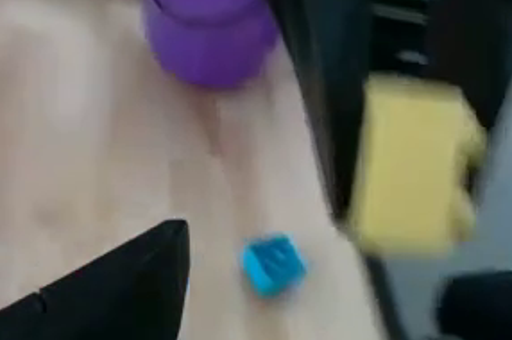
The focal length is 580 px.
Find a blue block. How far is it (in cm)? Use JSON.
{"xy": [274, 267], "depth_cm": 38.8}
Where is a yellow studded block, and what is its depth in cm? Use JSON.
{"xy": [421, 135], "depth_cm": 12.7}
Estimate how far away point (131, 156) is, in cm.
44.0
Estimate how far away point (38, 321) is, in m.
0.07
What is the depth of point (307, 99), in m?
0.14
